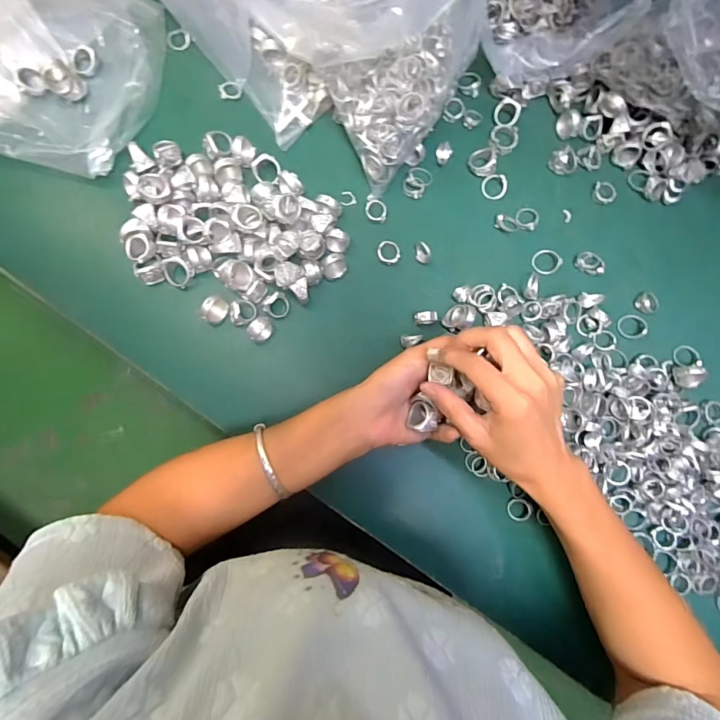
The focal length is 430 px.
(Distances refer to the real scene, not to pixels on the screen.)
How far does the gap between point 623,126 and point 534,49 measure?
0.403ft

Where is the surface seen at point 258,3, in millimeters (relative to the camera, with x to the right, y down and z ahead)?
(-101, -353, 428)

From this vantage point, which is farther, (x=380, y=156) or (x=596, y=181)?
(x=596, y=181)

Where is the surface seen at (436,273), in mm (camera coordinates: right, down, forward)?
(78, -87, 438)

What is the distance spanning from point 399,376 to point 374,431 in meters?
0.047

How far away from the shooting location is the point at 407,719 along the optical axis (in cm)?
21.3

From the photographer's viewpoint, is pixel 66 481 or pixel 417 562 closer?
pixel 417 562

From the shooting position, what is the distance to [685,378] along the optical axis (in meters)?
0.435

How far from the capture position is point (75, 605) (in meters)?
0.197

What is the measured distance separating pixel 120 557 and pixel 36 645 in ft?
0.310

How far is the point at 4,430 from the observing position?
1068mm

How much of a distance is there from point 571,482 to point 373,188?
32.7 cm

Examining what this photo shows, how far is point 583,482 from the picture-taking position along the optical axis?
0.311 metres

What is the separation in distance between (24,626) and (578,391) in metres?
0.441

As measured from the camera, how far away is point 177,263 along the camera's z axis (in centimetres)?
41.2

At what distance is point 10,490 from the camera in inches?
41.16

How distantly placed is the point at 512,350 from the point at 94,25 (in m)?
0.522

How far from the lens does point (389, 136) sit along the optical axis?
0.401m

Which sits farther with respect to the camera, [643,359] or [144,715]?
[643,359]

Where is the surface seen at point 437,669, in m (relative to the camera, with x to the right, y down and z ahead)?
(0.044, 0.175, 0.245)

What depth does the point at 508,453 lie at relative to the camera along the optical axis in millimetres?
303

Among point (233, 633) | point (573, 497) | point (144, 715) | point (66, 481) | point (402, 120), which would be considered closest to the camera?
point (144, 715)

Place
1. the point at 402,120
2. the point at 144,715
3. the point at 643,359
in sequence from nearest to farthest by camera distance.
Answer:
the point at 144,715 < the point at 402,120 < the point at 643,359
